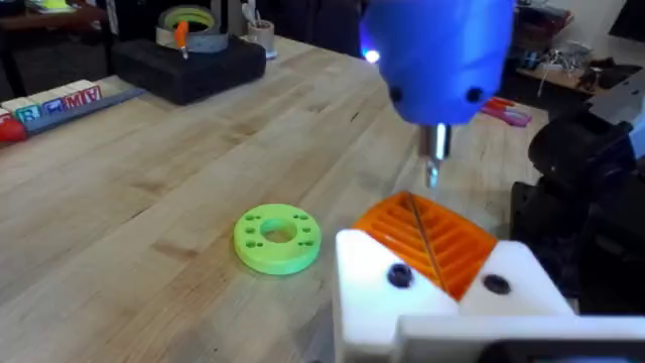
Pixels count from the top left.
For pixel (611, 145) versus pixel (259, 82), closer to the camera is pixel (611, 145).
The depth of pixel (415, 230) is fourteen centimetres.
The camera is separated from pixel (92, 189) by forty-one centimetres.
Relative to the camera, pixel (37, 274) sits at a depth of thirty-two centimetres.
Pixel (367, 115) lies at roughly sixty-eight centimetres from the camera.
